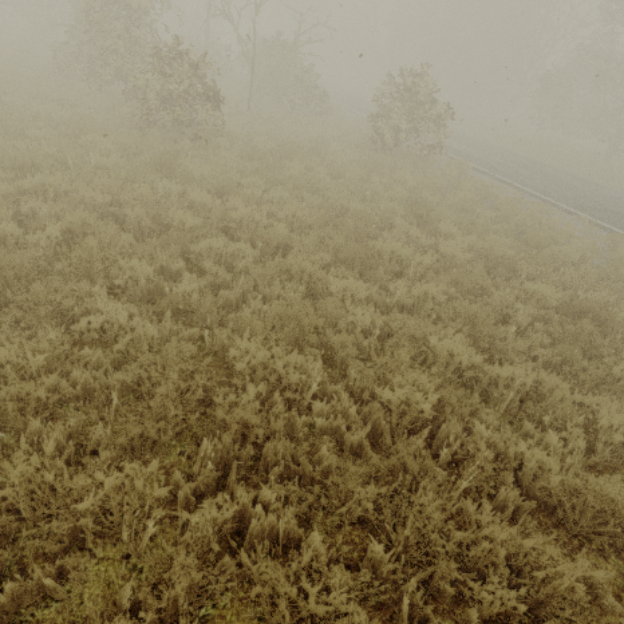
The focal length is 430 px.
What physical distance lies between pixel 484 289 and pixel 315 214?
11.2 feet

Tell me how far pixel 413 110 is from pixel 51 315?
565 inches

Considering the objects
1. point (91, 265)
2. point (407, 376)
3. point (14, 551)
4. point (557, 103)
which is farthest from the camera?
point (557, 103)

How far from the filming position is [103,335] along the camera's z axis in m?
4.90

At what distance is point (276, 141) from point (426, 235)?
6839 mm

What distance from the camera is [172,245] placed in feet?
20.9

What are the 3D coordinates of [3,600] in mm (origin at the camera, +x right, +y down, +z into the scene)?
(-1824, 1684, 2704)

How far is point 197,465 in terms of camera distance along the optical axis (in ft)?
12.3

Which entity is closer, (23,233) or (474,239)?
(23,233)

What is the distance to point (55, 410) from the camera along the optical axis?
410cm

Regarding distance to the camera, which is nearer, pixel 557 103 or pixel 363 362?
pixel 363 362

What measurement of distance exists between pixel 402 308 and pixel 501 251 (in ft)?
10.3

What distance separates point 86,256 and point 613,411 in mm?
6477

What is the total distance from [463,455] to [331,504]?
5.54ft

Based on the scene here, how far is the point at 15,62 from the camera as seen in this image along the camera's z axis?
16.5 meters

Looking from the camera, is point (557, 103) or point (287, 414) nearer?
point (287, 414)

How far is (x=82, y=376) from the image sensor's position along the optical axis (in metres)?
4.14

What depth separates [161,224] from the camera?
7173mm

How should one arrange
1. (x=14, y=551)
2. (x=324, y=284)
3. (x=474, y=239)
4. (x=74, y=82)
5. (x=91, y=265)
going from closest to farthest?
(x=14, y=551)
(x=91, y=265)
(x=324, y=284)
(x=474, y=239)
(x=74, y=82)

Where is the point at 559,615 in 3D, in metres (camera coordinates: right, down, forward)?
(1.80, 2.18, 3.36)

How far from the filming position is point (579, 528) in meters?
4.10

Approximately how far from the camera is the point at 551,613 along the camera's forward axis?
11.6ft
